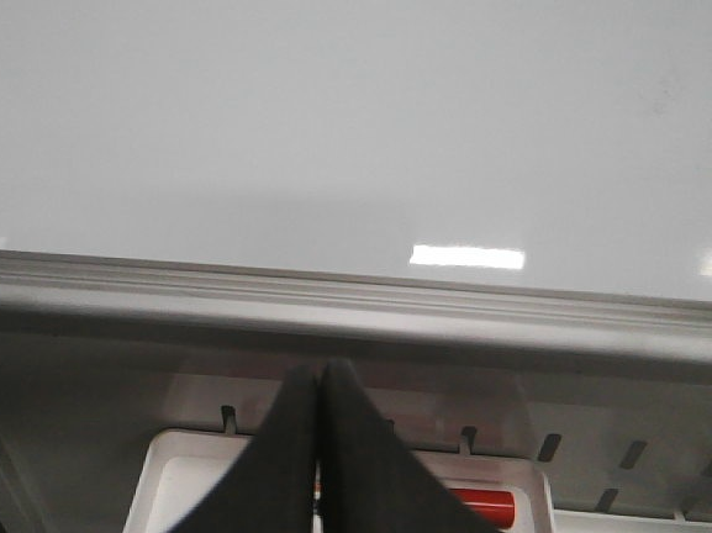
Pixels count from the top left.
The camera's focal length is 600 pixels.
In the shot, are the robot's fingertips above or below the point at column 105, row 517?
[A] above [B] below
[A] above
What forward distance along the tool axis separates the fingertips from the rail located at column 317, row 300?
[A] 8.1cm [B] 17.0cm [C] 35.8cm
[A] 8.1cm
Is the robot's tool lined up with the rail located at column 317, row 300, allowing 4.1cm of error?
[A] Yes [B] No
[A] Yes
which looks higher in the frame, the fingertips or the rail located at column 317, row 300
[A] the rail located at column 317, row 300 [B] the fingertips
[A] the rail located at column 317, row 300
